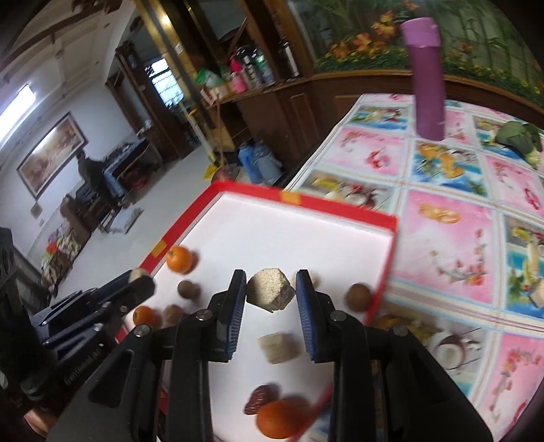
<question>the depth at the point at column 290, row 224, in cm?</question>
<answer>approx. 24.4 centimetres</answer>
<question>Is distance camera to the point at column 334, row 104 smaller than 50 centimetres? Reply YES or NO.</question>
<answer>NO</answer>
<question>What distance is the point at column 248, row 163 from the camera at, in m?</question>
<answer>approx. 1.671 metres</answer>
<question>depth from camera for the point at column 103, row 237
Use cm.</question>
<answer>approx. 259.4 centimetres</answer>
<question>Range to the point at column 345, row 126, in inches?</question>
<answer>approx. 14.7 inches</answer>
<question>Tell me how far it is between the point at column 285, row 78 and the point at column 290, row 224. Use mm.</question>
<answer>approx. 1464 millimetres</answer>
